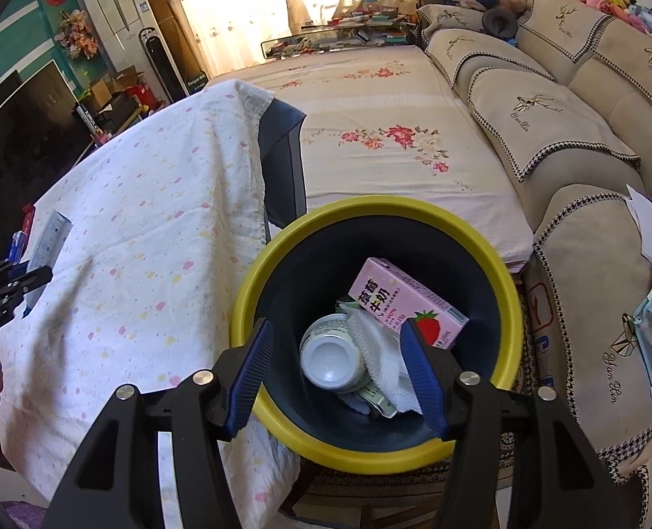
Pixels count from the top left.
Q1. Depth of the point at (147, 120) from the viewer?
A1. 0.330 metres

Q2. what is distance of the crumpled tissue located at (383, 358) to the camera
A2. 0.257 metres

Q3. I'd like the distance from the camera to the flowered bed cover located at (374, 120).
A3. 1.106 metres

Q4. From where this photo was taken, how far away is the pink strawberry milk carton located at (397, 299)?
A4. 0.265 metres

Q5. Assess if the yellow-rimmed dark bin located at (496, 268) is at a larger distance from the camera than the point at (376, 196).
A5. no

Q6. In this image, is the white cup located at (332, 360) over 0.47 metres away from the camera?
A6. no

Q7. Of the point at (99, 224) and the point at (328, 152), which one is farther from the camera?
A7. the point at (328, 152)

